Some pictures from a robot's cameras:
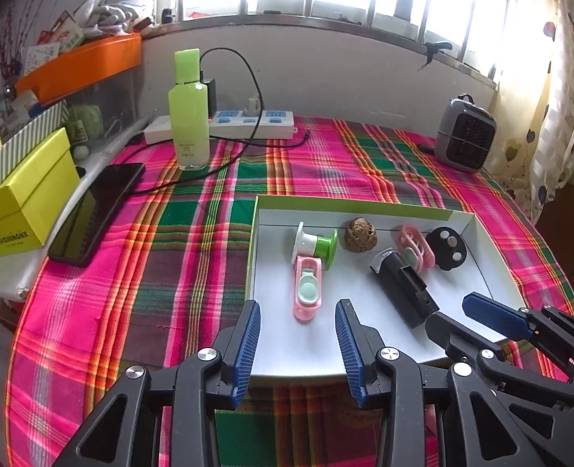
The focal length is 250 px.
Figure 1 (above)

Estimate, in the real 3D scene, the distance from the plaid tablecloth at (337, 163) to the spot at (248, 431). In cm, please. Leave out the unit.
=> 32.6
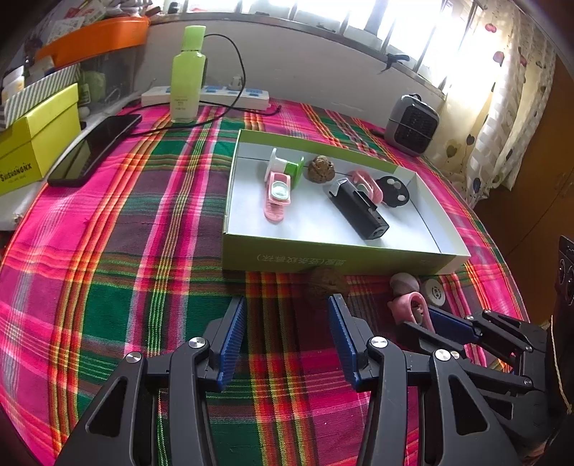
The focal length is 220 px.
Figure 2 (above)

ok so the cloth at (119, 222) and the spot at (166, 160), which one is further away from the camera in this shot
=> spot at (166, 160)
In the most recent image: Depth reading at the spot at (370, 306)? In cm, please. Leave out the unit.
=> 15.4
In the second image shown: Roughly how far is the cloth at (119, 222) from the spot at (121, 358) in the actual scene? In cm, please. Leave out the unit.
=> 10.8
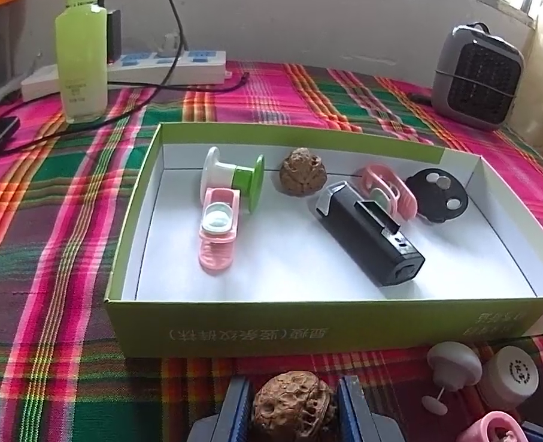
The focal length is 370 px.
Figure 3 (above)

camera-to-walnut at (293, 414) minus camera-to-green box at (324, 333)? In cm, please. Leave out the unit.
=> -4.1
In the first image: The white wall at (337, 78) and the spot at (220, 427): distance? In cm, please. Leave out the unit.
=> 61.8
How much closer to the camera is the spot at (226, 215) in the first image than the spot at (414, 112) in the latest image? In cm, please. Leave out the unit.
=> 19.2
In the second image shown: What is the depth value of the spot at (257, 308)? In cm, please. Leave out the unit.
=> 13.4
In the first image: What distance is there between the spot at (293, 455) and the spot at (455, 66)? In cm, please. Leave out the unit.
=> 79.0
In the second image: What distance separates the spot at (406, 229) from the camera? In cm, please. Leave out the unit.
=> 22.7
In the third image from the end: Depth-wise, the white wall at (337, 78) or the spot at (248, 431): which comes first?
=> spot at (248, 431)
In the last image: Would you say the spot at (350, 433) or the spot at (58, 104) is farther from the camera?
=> spot at (58, 104)
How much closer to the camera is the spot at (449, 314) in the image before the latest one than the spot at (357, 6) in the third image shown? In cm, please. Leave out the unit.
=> 42.1
